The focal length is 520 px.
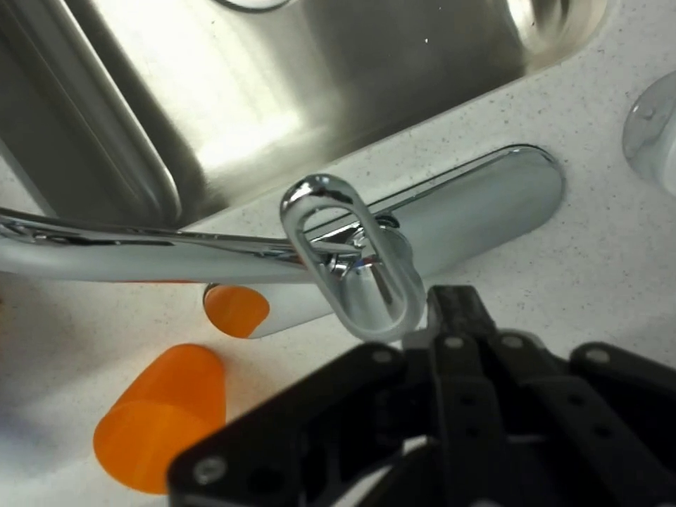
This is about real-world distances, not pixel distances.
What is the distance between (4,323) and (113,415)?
126 mm

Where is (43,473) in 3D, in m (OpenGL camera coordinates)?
(-0.244, -0.183, -0.438)

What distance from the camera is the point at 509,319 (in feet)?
1.239

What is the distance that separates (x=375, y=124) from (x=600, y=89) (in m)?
0.194

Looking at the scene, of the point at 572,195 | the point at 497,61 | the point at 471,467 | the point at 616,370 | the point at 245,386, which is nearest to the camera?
the point at 471,467

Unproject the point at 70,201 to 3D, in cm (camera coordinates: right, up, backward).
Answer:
(-19.1, 3.7, -37.6)

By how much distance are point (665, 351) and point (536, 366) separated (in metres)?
0.346

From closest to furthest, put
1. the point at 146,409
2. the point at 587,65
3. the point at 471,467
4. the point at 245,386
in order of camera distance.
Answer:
the point at 471,467
the point at 587,65
the point at 146,409
the point at 245,386

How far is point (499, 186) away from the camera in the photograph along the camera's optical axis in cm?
32.5

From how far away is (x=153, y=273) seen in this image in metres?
0.237

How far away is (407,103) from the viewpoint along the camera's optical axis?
1.478 feet

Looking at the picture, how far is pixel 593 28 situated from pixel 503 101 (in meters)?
0.069

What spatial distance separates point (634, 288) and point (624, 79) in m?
0.149

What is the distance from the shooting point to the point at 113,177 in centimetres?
44.3

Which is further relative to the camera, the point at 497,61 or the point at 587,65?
the point at 497,61

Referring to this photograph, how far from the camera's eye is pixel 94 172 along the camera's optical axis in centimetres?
43.4

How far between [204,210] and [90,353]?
150 millimetres

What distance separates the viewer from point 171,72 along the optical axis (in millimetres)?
451

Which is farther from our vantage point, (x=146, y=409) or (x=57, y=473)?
(x=57, y=473)

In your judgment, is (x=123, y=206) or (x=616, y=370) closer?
(x=616, y=370)

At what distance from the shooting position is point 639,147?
0.303m

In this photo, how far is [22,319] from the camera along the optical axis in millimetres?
376

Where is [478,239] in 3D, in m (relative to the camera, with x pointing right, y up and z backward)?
(0.093, 0.010, -0.338)
